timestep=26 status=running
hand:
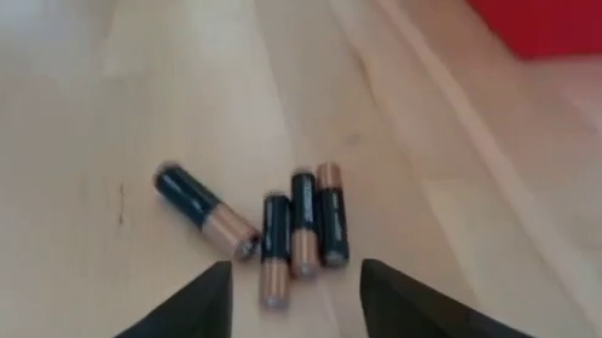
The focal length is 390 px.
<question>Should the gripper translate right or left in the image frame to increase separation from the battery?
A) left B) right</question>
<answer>B</answer>
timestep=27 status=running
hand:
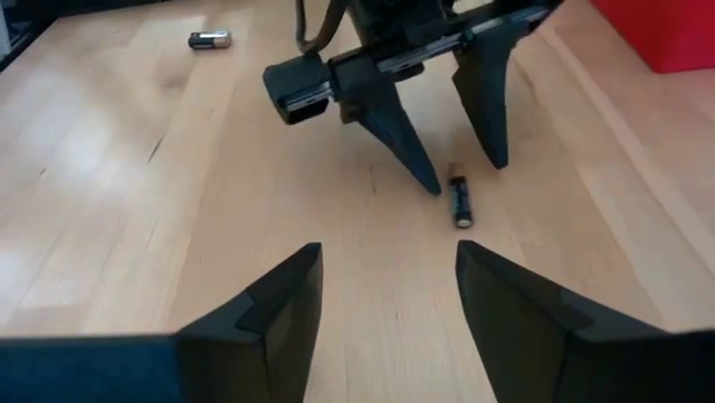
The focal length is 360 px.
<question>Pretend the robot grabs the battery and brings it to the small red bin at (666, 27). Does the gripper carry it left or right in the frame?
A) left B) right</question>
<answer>B</answer>
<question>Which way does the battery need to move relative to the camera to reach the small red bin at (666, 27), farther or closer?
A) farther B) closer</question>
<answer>B</answer>
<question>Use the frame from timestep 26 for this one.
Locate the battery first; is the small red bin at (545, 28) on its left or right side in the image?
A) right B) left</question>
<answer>A</answer>
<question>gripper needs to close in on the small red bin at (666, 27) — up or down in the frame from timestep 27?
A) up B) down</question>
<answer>A</answer>
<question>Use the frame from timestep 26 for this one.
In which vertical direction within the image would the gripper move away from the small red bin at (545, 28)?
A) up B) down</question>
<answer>B</answer>
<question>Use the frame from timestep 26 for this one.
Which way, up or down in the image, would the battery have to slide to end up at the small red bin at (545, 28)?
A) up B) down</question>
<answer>A</answer>
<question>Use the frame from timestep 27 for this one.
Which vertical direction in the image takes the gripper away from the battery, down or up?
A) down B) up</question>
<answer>A</answer>
